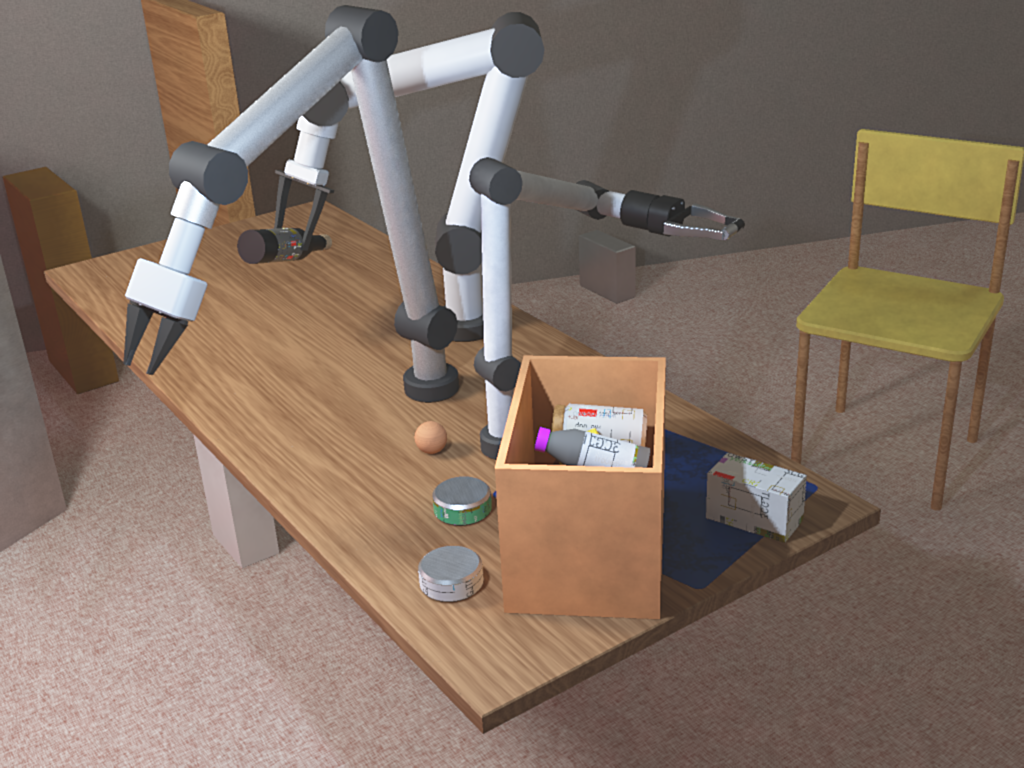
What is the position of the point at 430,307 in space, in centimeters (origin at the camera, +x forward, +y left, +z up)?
(203.7, 13.4, 12.6)

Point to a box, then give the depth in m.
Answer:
(755, 497), 1.695 m

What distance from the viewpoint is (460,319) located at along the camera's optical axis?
2304 mm

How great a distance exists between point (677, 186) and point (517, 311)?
233.3 cm

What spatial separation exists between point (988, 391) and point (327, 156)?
2.27 meters

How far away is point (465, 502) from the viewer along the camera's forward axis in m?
1.76

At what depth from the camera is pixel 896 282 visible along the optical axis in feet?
10.98

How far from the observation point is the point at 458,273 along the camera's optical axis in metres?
2.24

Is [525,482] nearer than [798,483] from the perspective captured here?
Yes

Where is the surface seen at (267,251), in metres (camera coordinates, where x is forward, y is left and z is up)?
(2.150, 0.426, 0.231)

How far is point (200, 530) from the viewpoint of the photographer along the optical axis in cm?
327.3

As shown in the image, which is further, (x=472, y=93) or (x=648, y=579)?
(x=472, y=93)

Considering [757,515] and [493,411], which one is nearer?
[757,515]

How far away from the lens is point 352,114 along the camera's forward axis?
4.18m

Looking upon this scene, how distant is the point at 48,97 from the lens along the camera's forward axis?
3927mm

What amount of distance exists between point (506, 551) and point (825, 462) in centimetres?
206.6

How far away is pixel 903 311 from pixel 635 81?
5.179 ft

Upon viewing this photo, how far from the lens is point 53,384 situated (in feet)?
13.33
